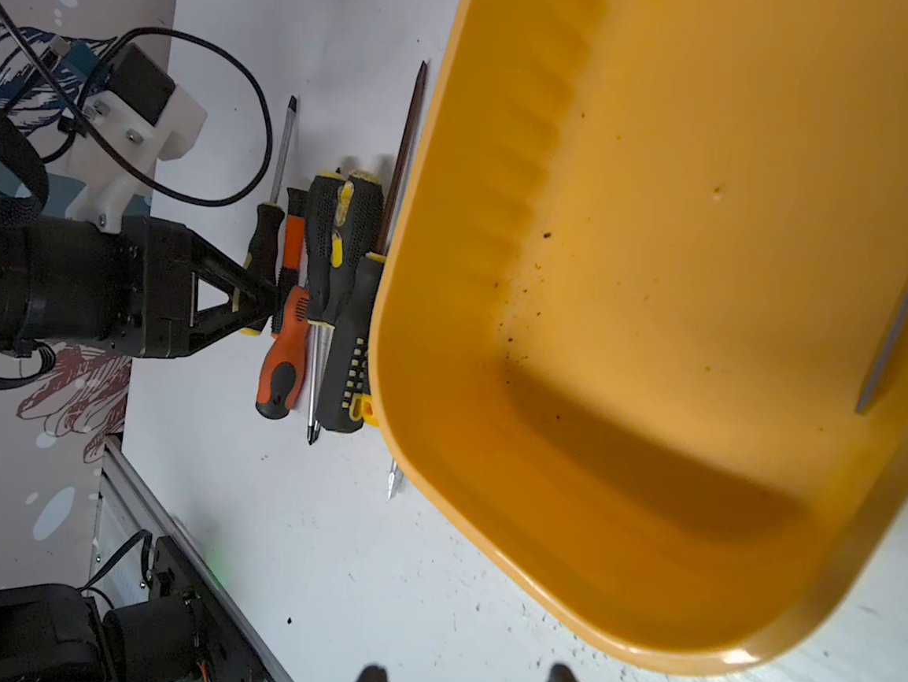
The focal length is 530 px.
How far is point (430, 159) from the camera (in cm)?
18.1
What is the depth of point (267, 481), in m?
0.374
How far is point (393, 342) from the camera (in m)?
0.194
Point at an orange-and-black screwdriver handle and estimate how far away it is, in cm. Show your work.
Pixel: (284, 362)
Edge pixels: (271, 419), (303, 289)
Size in the image = sqrt((303 - 271)^2 + (419 - 289)^2) = 134 px
Physical size ≈ 8.0 cm
Distance = focal length * physical size / size in the image = 530 * 8.0 / 134 = 31.6 cm
